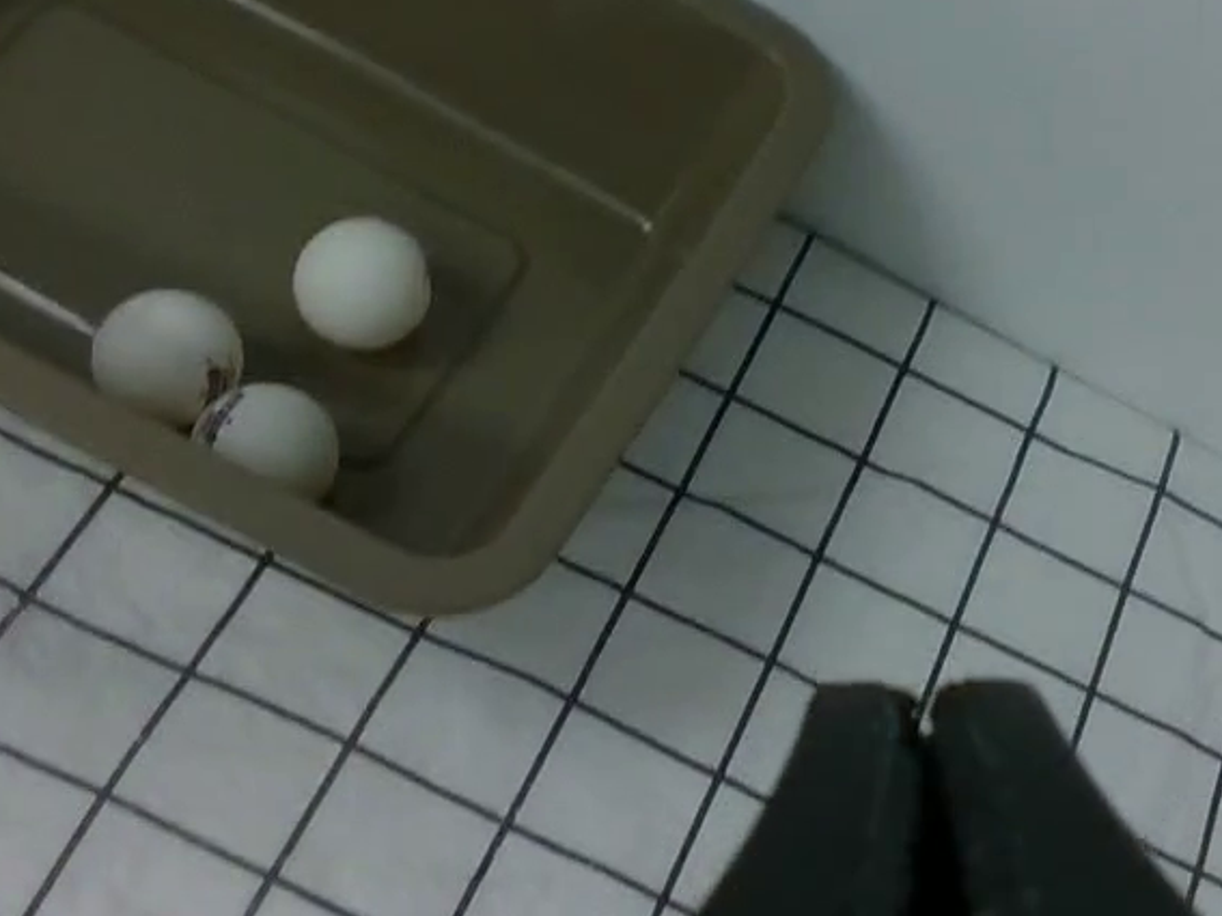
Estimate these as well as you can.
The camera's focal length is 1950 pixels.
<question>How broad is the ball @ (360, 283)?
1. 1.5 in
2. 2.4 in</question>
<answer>1</answer>
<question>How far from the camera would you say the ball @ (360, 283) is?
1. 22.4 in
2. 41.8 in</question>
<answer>1</answer>
